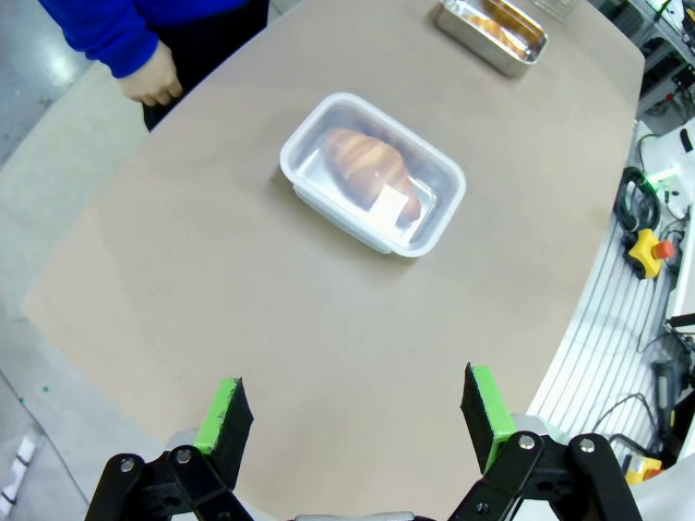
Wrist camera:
[request] Between the point at column 102, row 447 and the point at column 130, row 216, which is nearer the lens?
[reply] point at column 130, row 216
[request] Is the point at column 371, row 311 nearer than 30 in to the camera or not?
[reply] Yep
[request] From the camera's point of view, is the point at column 301, row 276 more than 10 in away?
[reply] Yep
[request] How far apart are the point at column 301, row 276 and the point at column 387, row 141 in real space, point to point (inches)? Number only.
[reply] 7.4
[request] how far away is the point at column 387, row 141 from the camera in this shot
Answer in inches. Number only.
[reply] 17.9
[request] Less than 22 in from the camera: is that where the point at column 42, row 288 is?
[reply] Yep
[request] What distance is the point at column 70, row 331 from the camera at (inches)? Number only.
[reply] 14.9
